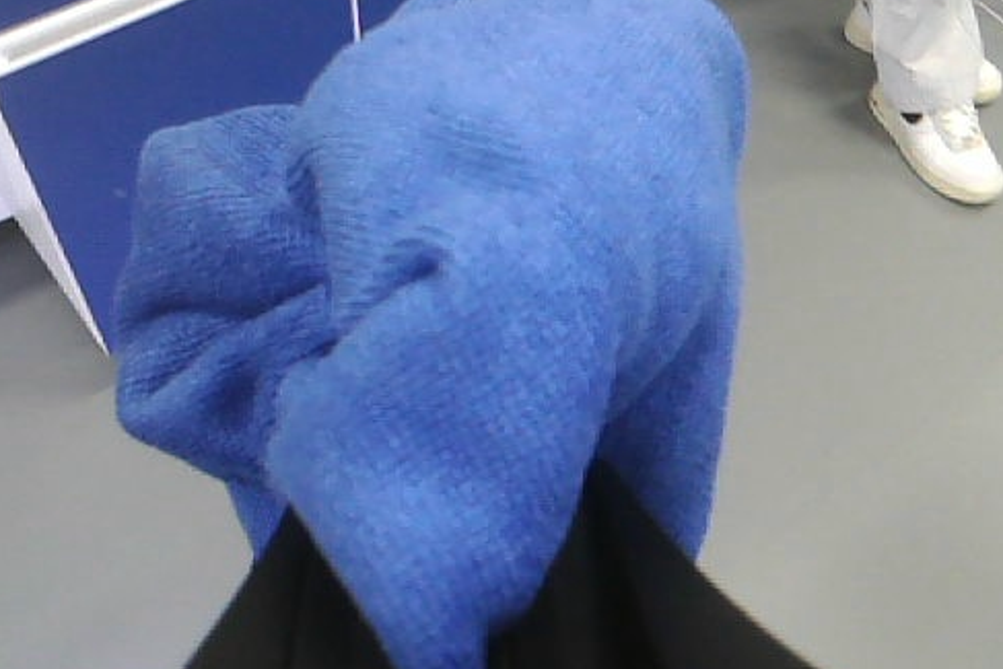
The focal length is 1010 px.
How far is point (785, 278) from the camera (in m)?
1.457
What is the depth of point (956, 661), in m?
1.101
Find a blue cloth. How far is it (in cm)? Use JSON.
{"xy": [458, 318], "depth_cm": 8.8}
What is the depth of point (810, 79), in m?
1.754
